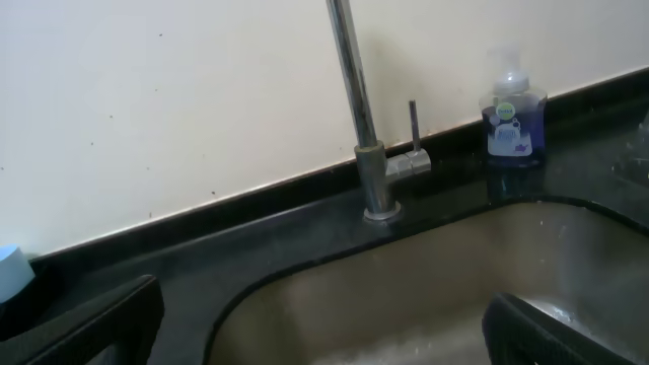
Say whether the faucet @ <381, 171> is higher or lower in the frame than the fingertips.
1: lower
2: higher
2
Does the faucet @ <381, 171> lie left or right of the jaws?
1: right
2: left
1
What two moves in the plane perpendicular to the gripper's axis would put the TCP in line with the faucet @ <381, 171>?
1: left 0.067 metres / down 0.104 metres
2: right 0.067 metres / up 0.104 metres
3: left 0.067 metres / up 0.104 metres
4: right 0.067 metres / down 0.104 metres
4
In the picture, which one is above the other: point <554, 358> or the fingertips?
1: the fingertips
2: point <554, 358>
1
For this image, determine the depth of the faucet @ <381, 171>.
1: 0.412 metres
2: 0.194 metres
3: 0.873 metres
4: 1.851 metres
1
